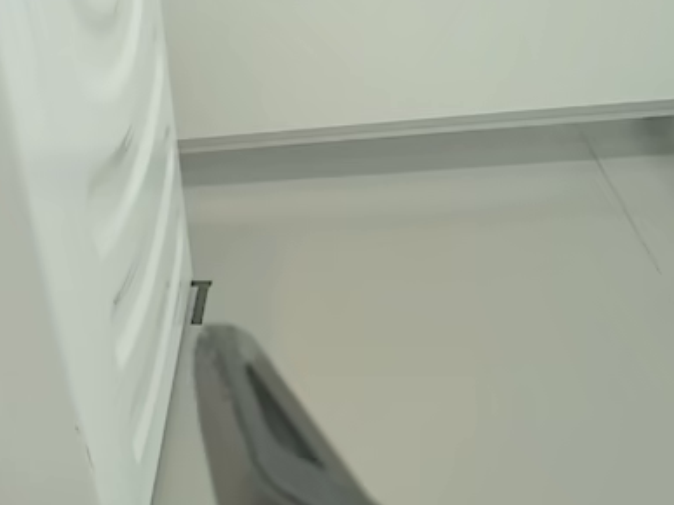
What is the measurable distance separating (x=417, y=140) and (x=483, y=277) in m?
0.317

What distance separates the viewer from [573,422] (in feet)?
2.614

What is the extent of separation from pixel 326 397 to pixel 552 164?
484mm

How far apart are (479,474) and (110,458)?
1.052ft

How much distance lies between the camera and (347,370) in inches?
33.39

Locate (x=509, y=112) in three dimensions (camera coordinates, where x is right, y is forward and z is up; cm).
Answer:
(18.3, 111.2, 16.1)

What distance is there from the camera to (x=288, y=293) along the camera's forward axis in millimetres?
951

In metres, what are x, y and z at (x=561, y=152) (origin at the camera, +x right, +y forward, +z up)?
(0.250, 1.180, 0.120)

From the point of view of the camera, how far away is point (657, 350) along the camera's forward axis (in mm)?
874

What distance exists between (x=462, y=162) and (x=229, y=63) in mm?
315

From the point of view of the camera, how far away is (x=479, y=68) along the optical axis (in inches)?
42.44

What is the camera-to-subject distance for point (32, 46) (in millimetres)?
396

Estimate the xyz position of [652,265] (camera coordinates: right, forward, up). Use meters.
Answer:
(0.285, 0.980, -0.011)

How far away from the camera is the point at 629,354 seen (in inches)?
34.24

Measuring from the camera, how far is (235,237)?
1046 mm

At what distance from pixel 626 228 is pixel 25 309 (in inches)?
29.20

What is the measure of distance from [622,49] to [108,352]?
2.459ft

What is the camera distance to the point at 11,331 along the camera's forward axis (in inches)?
17.56
